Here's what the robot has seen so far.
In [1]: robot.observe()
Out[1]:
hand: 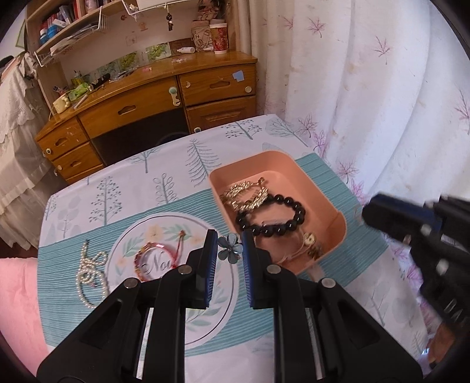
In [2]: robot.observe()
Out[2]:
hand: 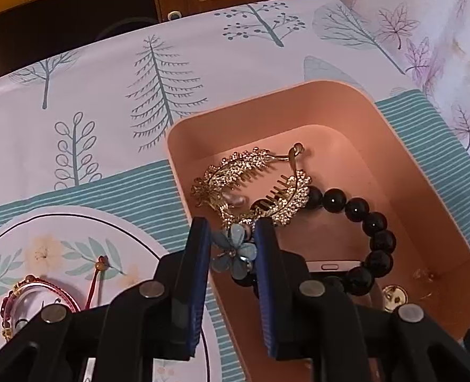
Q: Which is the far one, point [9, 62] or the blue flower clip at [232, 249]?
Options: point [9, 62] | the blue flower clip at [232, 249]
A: point [9, 62]
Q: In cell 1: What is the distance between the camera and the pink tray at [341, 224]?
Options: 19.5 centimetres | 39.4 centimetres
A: 19.5 centimetres
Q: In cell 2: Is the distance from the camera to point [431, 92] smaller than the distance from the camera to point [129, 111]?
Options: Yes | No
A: No
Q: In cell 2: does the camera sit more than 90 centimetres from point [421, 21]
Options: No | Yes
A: No
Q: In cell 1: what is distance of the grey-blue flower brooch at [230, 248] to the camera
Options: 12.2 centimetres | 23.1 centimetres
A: 12.2 centimetres
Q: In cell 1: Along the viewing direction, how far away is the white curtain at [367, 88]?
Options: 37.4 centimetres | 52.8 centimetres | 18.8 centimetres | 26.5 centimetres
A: 26.5 centimetres
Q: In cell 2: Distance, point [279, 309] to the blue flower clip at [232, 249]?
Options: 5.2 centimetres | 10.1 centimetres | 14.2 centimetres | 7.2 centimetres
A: 5.2 centimetres
